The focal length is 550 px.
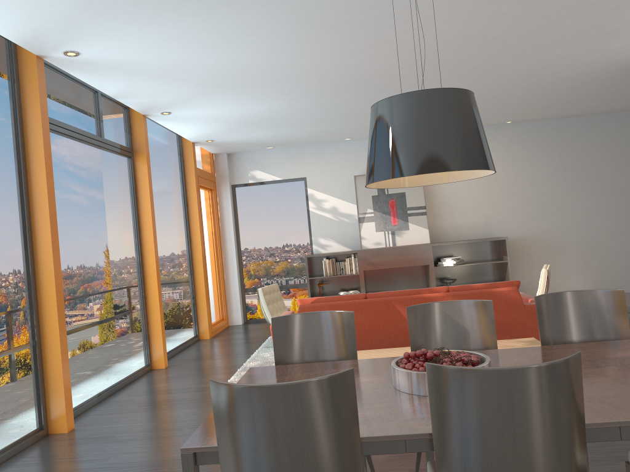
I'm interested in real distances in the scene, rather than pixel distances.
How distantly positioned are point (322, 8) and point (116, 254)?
3.58m

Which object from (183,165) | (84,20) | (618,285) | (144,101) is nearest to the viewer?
(84,20)

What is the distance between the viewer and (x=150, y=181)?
6.80 meters

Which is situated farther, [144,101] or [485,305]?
[144,101]

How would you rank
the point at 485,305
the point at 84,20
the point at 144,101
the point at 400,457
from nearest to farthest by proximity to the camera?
the point at 485,305
the point at 400,457
the point at 84,20
the point at 144,101

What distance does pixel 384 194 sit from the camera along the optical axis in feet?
31.7

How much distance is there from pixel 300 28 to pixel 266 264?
6.10 m

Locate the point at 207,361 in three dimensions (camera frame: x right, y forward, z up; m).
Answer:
(-1.36, 6.90, -1.64)

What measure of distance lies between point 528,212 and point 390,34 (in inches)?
232

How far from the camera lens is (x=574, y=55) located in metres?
5.97

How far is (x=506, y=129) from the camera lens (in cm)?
968

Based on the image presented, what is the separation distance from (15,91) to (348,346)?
11.5 ft

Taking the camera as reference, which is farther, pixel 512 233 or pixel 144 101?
pixel 512 233

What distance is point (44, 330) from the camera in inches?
178

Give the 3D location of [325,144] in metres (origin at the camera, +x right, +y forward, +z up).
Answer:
(0.19, 9.97, 1.59)

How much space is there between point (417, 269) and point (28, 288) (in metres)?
6.19

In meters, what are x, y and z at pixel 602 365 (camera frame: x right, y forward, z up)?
(1.27, 2.42, -0.60)

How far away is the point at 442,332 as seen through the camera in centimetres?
312

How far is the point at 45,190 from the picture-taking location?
14.9ft

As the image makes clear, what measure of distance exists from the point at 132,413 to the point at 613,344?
3930 mm

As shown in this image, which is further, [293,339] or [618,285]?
[618,285]

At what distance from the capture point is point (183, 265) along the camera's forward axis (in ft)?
27.3

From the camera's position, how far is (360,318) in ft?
16.6
